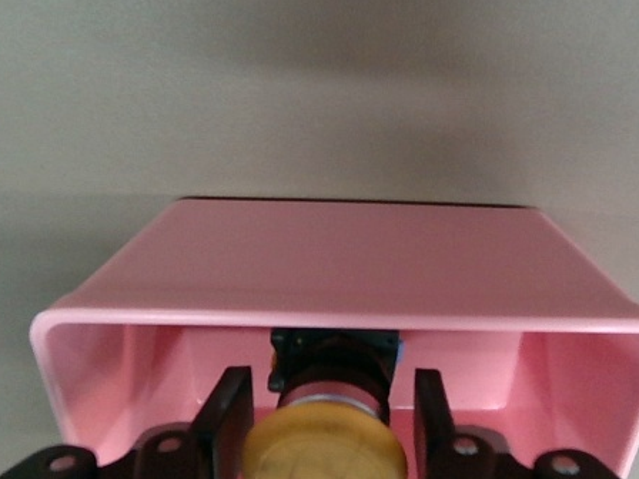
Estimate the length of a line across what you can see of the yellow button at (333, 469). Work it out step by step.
Real size ≈ 3.7 cm
Opposite edges: (243, 469), (405, 469)
Size in pixels = 405 - 243 = 162 px
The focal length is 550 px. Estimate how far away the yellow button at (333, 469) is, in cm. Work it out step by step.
Distance from the camera = focal length × real size / size in pixels = 550 × 3.7 / 162 = 12.6 cm
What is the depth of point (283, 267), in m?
0.140
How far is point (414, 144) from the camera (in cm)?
17.7
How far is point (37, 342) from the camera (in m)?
0.117
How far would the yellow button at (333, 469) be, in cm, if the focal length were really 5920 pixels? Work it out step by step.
Distance from the camera = focal length × real size / size in pixels = 5920 × 3.7 / 162 = 135.2 cm
